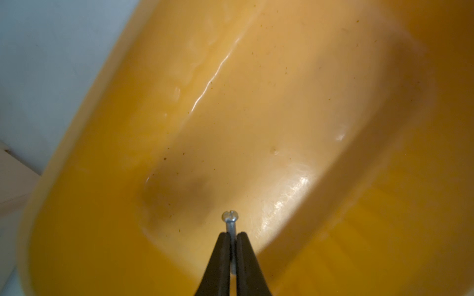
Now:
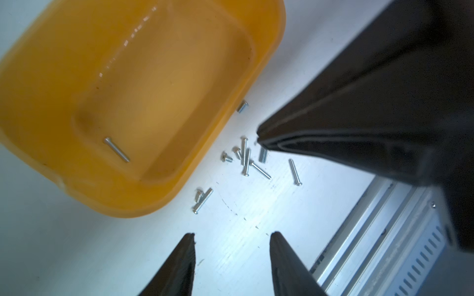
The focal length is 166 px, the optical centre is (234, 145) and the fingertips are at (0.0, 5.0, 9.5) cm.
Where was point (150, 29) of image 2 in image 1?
[242, 56]
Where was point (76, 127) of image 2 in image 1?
[139, 218]
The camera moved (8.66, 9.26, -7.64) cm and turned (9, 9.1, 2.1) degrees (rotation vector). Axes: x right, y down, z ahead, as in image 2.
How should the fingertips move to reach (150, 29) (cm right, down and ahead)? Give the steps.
In image 1: (242, 56)
Lens distortion: small
Without the rotation = (242, 56) rotated by (-9, -9.1, -2.1) degrees = (213, 87)
Shift in x = 213 - 150 = 63 px
Pixels from centre = 213 - 234 = -21 px
Depth = (focal length * move right - pixels from centre * move ahead) / shift = (166 * 8.66 - (-21) * (-7.64)) / 63 = (1437.56 - 160.44) / 63 = 1277.12 / 63 = 20.3 cm
Right of the camera ≈ -10.3 cm
Down from the camera ≈ -13.3 cm
Offset = (right, down, depth) - fingertips = (-10.3, -13.3, 20.3) - (0.0, 5.0, 9.5) = (-10.3, -18.3, 10.8) cm
Between the fingers? no
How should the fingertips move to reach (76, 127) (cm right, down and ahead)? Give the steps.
In image 1: (139, 218)
Lens distortion: small
Without the rotation = (139, 218) rotated by (-9, -9.1, -2.1) degrees = (92, 268)
Shift in y = 268 - 127 = 141 px
Pixels from centre = 268 - 145 = 123 px
Depth = (focal length * move down - pixels from centre * move ahead) / shift = (166 * 9.26 - 123 * (-7.64)) / 141 = (1537.16 - (-939.72)) / 141 = 2476.88 / 141 = 17.6 cm
Right of the camera ≈ -16.9 cm
Down from the camera ≈ -1.8 cm
Offset = (right, down, depth) - fingertips = (-16.9, -1.8, 17.6) - (0.0, 5.0, 9.5) = (-16.9, -6.8, 8.1) cm
Between the fingers? no
